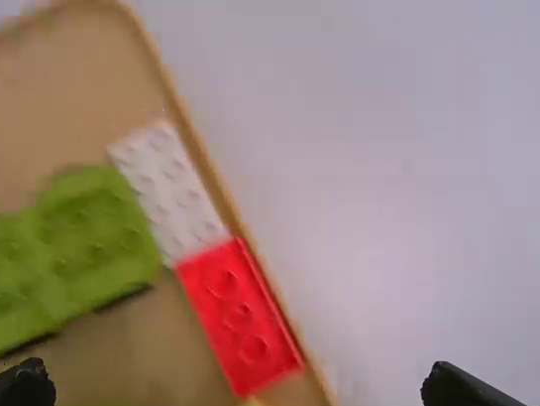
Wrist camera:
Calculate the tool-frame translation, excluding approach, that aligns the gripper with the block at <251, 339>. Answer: Right 0.007 metres and down 0.042 metres
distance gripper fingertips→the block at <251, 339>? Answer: Approx. 0.077 metres
